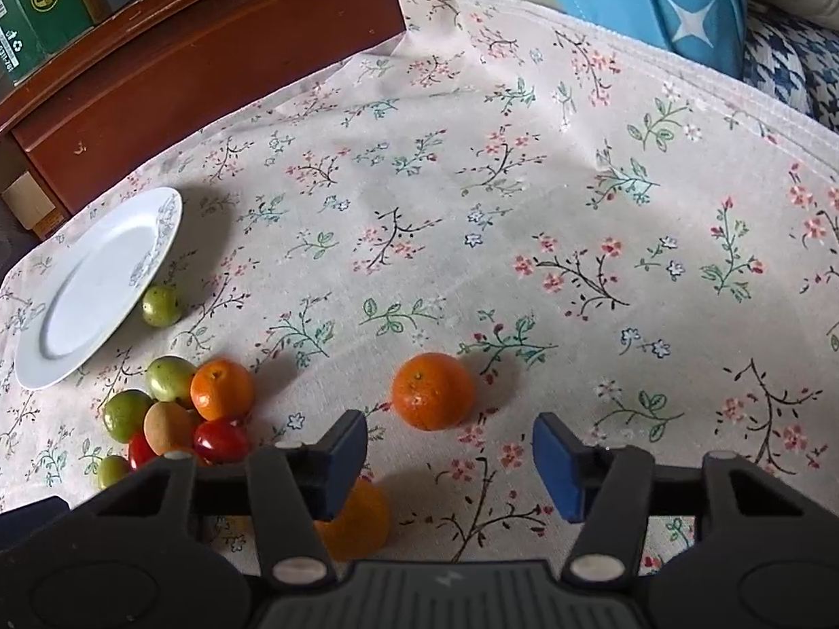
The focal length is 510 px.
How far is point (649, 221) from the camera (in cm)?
25.5
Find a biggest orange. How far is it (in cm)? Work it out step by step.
Position in the image: (433, 393)
Edge pixels: (407, 361), (457, 424)
Span in pixels = √((457 − 407)² + (424 − 361)²) = 80 px
Real span ≈ 3.3 cm
Depth = focal length × real span ÷ span in pixels = 510 × 3.3 ÷ 80 = 21.0 cm
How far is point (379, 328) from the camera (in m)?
0.256
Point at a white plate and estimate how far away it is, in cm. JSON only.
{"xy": [86, 295], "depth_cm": 34.7}
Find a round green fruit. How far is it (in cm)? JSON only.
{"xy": [123, 411], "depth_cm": 23.3}
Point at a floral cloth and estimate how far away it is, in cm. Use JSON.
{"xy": [645, 253], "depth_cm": 24.2}
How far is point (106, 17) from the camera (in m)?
0.331
